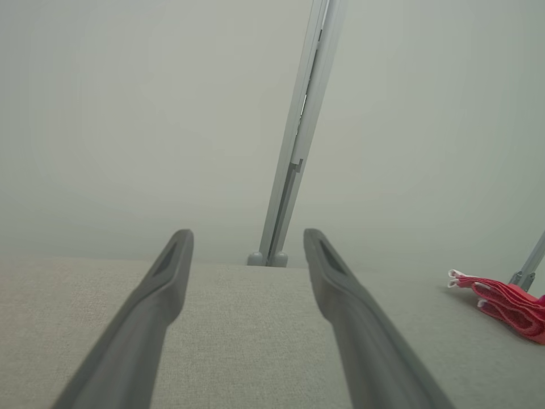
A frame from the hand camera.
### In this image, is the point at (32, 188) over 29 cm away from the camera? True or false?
True

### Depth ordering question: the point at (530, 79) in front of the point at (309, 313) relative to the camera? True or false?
False

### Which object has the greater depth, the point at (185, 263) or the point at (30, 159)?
the point at (30, 159)

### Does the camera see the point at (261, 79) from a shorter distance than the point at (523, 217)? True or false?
True

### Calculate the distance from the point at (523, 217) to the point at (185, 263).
roughly 120.8 cm

